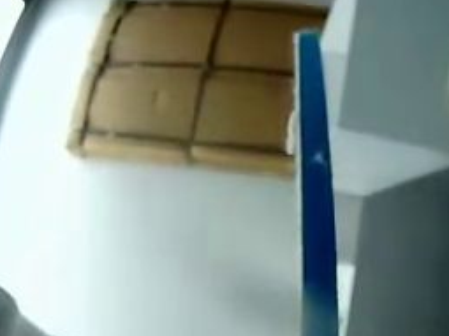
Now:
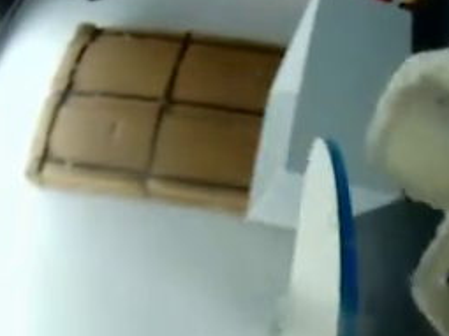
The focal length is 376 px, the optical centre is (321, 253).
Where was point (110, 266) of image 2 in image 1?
[155, 235]
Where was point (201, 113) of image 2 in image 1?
[245, 77]
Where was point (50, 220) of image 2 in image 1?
[93, 192]
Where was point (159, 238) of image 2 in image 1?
[206, 205]
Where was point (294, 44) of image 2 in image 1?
[339, 4]
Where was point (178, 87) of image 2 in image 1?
[220, 52]
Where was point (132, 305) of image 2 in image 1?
[179, 273]
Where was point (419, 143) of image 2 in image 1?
out of view
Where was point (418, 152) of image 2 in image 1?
out of view
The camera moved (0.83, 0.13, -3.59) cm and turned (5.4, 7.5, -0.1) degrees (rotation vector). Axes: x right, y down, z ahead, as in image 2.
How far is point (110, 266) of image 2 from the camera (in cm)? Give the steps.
In image 1: (155, 235)
Lens distortion: too large to triangulate
Depth by eye ≈ 139.1 cm
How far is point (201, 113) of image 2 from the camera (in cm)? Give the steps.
In image 1: (245, 77)
Lens distortion: too large to triangulate
Depth by eye ≈ 143.6 cm
